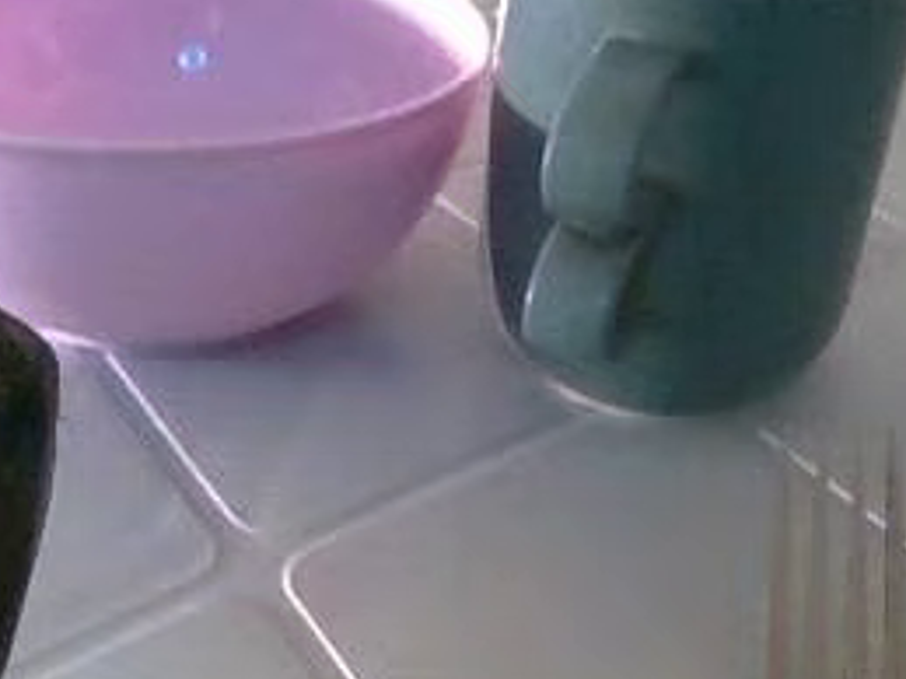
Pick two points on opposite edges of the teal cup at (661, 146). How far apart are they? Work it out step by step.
Physical span ≈ 7.2 cm
Opposite edges: (491, 118), (877, 182)
Span in the image = √((877 − 491)² + (182 − 118)²) = 391 px
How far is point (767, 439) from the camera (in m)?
0.285
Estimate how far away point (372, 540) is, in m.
0.251
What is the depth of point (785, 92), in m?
0.240
